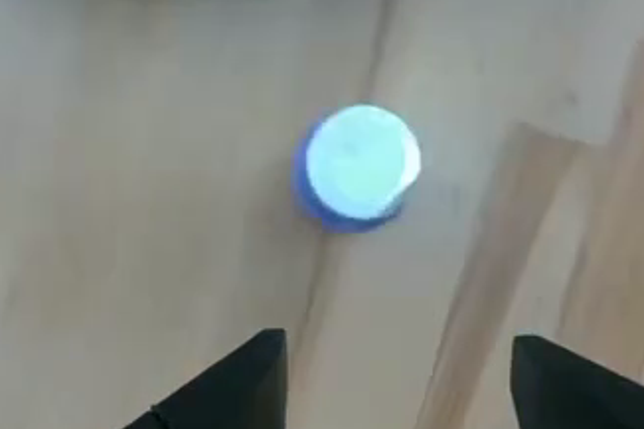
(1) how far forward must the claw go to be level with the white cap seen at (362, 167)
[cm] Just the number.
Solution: 5.0
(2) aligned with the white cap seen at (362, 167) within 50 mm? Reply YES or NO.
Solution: YES
